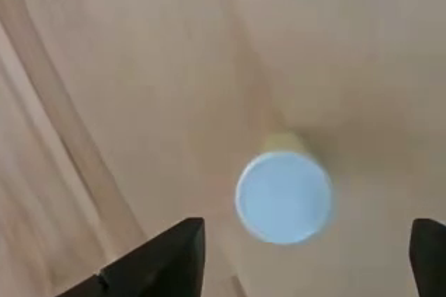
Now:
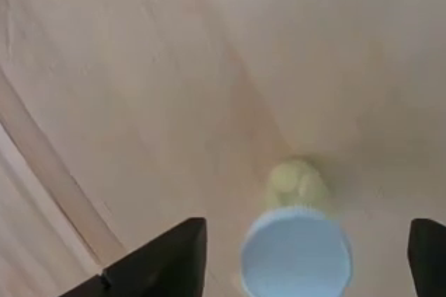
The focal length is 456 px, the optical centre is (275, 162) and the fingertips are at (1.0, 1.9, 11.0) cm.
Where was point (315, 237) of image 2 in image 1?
[301, 175]
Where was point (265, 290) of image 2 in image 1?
[256, 216]
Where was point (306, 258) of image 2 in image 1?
[294, 192]
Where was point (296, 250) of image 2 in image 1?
[286, 184]
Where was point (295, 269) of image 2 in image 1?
[283, 201]
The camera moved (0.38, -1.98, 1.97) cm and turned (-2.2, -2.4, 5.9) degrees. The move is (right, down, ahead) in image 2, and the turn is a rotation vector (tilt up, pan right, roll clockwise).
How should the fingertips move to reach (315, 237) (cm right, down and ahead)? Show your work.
Same point in image 1: (301, 175)
Lens distortion: small
Without the rotation = (301, 175) rotated by (2.2, 2.4, -5.9) degrees = (320, 154)
Parallax in y = 154 - 237 = -83 px
Pixels from centre = 154 - 162 = -8 px
Depth = (focal length × move down - pixels from centre × move ahead) / parallax = (456 × (-1.98) - (-8) × 1.97) / (-83) = (-902.88 - (-15.76)) / (-83) = -887.12 / (-83) = 10.7 cm
Right of the camera = (x - centre x) × depth / focal length = (315 - 275) × 10.7 / 456 = 0.9 cm
Down from the camera = (y - centre y) × depth / focal length = (237 - 162) × 10.7 / 456 = 1.8 cm
From the fingertips = (right, down, depth) - fingertips = (0.9, 1.8, 10.7) - (1.0, 1.9, 11.0) = (-0.1, -0.1, -0.3) cm
Between the fingers? yes
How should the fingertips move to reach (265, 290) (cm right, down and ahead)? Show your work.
Same point in image 1: (256, 216)
Lens distortion: small
Without the rotation = (256, 216) rotated by (2.2, 2.4, -5.9) degrees = (280, 199)
Parallax in y = 199 - 290 = -91 px
Pixels from centre = 199 - 162 = 37 px
Depth = (focal length × move down - pixels from centre × move ahead) / parallax = (456 × (-1.98) - 37 × 1.97) / (-91) = (-902.88 - 72.89) / (-91) = -975.77 / (-91) = 10.7 cm
Right of the camera = (x - centre x) × depth / focal length = (265 - 275) × 10.7 / 456 = -0.2 cm
Down from the camera = (y - centre y) × depth / focal length = (290 - 162) × 10.7 / 456 = 3.0 cm
From the fingertips = (right, down, depth) - fingertips = (-0.2, 3.0, 10.7) - (1.0, 1.9, 11.0) = (-1.2, 1.1, -0.3) cm
Between the fingers? yes
